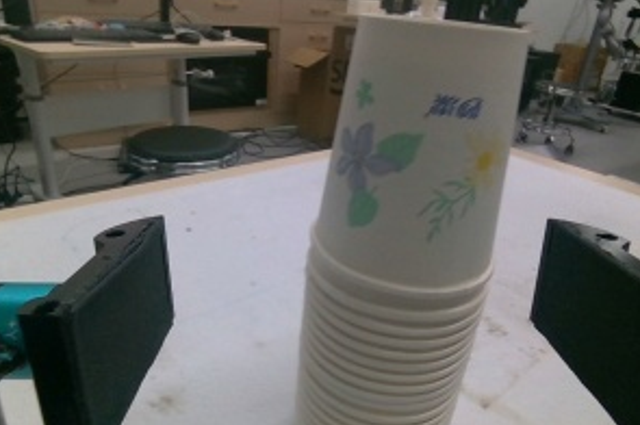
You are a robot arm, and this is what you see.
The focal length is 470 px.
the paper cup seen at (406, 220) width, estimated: 5.4 centimeters
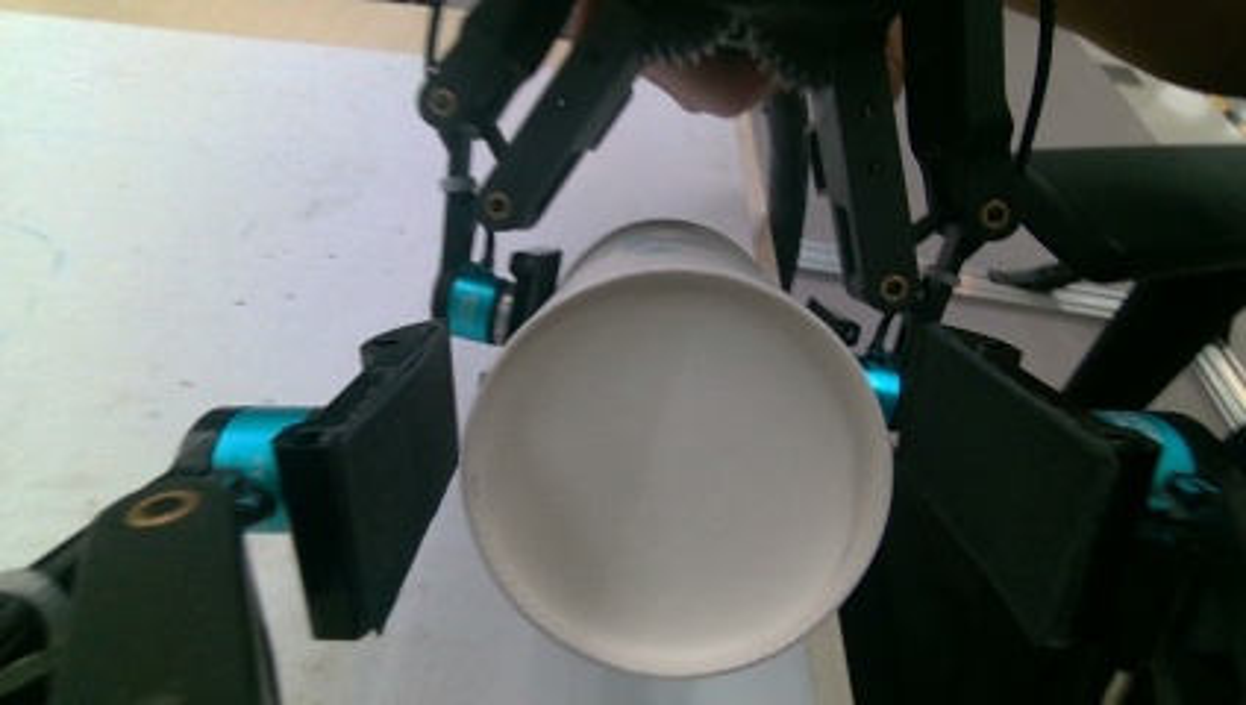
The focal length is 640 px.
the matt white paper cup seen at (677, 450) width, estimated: 5.3 centimeters
